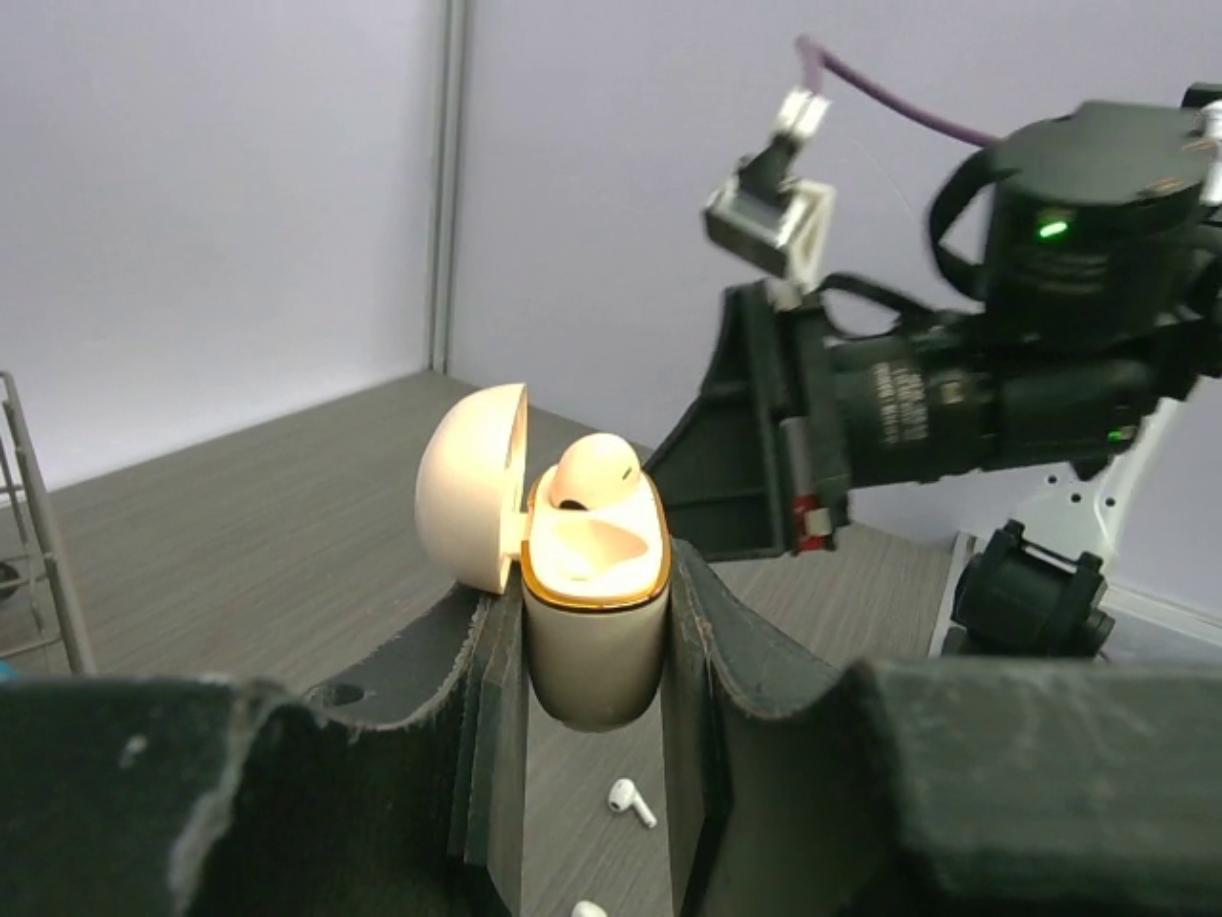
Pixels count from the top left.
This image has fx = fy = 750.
Input: Give your best guess for how wide the white earbud at 600,467 is.
Output: 1.4 centimeters
Input: For this image, determine the depth of the cream charging case.
A) 10.9 centimeters B) 29.8 centimeters C) 18.0 centimeters
Output: A
Input: How far is the cream charging case at 596,564 from the white earbud at 600,467?
Output: 2.3 centimeters
